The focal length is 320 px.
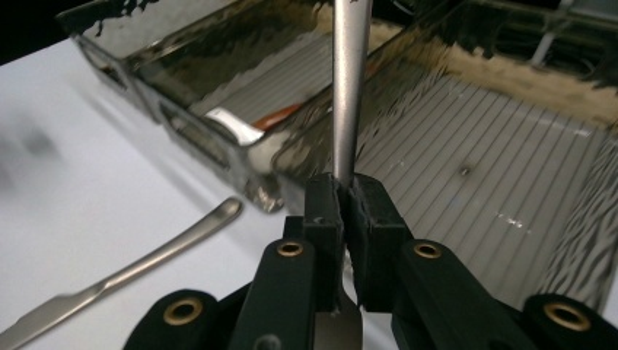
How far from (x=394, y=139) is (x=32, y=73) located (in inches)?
19.28

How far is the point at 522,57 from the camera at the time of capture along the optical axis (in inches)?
11.20

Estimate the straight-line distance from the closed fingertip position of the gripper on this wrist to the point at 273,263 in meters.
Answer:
0.052

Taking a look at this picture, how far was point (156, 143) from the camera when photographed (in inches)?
12.29

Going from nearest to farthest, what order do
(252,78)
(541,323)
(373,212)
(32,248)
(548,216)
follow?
1. (541,323)
2. (373,212)
3. (548,216)
4. (32,248)
5. (252,78)

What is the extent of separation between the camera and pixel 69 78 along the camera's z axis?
1.361ft

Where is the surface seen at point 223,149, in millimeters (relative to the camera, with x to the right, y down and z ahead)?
(-55, -17, 206)

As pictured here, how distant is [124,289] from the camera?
0.218 meters

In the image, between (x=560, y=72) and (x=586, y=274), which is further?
(x=560, y=72)

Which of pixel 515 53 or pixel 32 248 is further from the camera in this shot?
pixel 515 53

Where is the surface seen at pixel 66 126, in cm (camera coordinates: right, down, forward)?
(-26.8, -5.4, 34.8)

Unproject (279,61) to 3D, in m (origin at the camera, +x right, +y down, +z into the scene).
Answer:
(-0.036, -0.136, 0.381)

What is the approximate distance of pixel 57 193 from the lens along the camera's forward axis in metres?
0.284

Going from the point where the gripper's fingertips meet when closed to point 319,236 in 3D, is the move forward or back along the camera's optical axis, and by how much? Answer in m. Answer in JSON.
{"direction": "back", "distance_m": 0.039}

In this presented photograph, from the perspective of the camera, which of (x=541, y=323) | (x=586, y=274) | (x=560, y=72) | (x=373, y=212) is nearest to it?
(x=541, y=323)

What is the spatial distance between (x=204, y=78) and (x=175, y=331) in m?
0.353

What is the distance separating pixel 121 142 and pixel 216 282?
195mm

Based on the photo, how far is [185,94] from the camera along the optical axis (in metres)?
0.353

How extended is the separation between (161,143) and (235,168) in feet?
0.432

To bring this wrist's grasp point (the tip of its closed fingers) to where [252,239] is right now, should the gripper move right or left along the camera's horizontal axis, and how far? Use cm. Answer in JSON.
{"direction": "left", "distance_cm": 5.0}

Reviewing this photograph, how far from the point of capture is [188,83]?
0.361 meters

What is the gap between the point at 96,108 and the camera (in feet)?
1.190

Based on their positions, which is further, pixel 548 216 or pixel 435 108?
pixel 435 108

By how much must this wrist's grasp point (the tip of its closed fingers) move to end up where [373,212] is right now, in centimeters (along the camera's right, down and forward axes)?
(0.7, 0.2, -3.6)

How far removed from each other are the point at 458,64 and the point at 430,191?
0.162 metres

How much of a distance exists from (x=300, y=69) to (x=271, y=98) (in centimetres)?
6.0

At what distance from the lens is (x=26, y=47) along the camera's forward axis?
48.5cm
